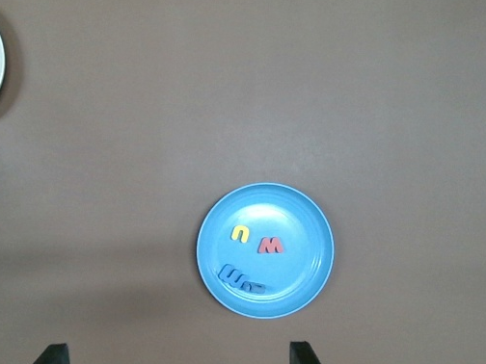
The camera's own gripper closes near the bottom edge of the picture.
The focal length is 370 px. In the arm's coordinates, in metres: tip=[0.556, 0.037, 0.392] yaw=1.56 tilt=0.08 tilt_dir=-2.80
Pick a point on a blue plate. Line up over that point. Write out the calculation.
Blue plate: at (264, 242)
Going straight down, the gripper lands at: (203, 242)
Error right in the image: about 0.091 m
Error up in the image: about -0.001 m
Image right, in the arm's axes = (cos(yaw), sin(yaw)) = (cos(1.56), sin(1.56)) = (0.011, 1.000)
Image up, in the arm's axes = (-sin(yaw), cos(yaw)) = (-1.000, 0.011)
Move = error right * image right + error up * image up = 0.091 * (0.011, 1.000) + (-0.001) * (-1.000, 0.011) = (0.002, 0.091) m
Target = tip + move = (0.556, 0.037) + (0.002, 0.091) = (0.558, 0.128) m
Length of the move = sqrt(0.002^2 + 0.091^2) = 0.091 m
Lined up already (within 0.02 m)? 0.091 >= 0.02, so no
